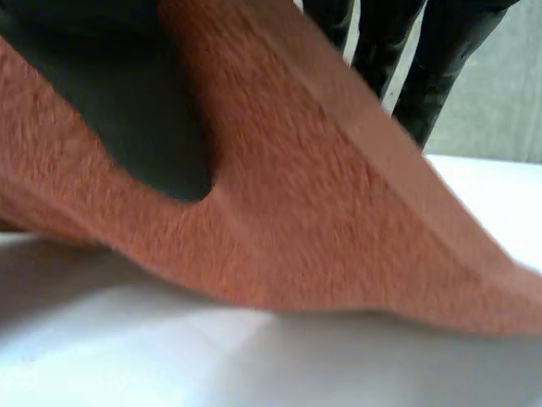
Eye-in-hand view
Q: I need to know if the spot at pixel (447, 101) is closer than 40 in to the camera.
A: yes
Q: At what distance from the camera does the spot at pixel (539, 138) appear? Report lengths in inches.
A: 19.8 in
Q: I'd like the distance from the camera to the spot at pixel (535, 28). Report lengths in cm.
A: 47.5 cm
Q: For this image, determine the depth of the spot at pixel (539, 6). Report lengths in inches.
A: 18.4 in
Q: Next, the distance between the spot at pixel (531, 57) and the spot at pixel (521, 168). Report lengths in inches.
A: 6.0 in
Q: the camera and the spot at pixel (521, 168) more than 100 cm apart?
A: no
